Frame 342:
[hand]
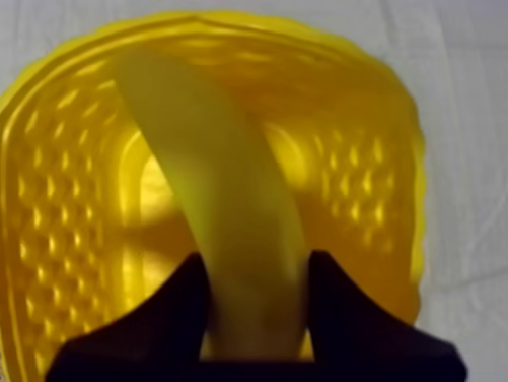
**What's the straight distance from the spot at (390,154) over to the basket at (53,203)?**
6.5 inches.

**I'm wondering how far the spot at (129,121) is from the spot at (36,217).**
3.3 inches.

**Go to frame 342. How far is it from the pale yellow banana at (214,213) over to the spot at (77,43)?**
3.6 inches.

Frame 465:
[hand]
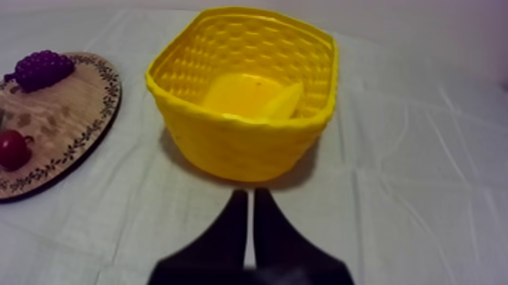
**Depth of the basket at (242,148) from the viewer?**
10.0 inches.

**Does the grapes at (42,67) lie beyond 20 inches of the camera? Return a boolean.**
False

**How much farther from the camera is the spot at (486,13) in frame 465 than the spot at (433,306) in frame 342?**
9.5 inches.

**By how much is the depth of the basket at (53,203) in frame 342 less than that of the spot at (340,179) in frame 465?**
5.9 inches.

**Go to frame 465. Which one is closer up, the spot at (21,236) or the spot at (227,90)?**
The spot at (21,236).

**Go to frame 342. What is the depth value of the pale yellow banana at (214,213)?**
4.7 inches.

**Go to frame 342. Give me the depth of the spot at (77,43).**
5.5 inches.

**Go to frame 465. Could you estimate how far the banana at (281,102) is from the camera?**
15.2 inches.

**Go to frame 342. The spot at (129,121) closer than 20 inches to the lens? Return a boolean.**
True

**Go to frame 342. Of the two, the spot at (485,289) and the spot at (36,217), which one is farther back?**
The spot at (485,289).

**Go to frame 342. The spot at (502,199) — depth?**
10.0 inches.

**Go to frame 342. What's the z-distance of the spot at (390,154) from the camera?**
6.5 inches.

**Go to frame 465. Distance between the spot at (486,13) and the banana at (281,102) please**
22.7 inches.

